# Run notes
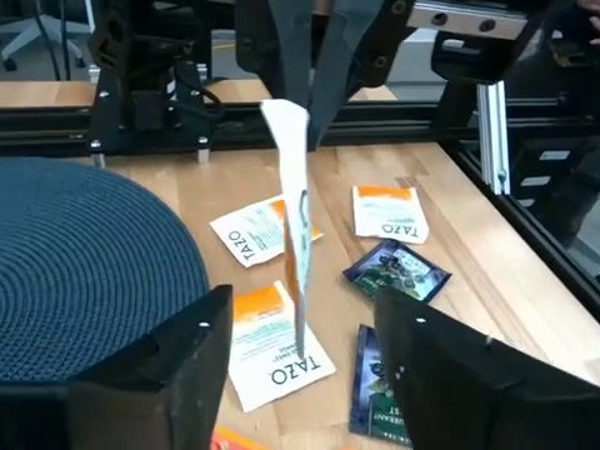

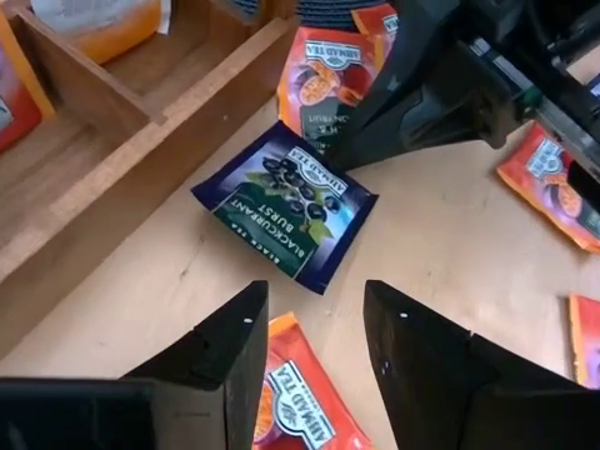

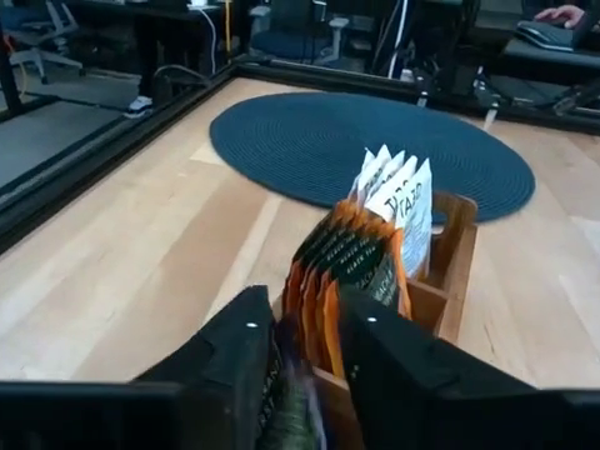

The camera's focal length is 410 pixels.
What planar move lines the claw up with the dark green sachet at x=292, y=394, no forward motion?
The offset is 0.2 centimeters left and 4.1 centimeters down.
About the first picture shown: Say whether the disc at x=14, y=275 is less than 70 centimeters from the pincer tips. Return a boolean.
True
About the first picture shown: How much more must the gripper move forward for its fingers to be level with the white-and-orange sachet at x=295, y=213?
0.6 centimeters from the fingertips.
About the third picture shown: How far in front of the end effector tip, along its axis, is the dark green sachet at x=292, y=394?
I'd say 1.0 centimeters.
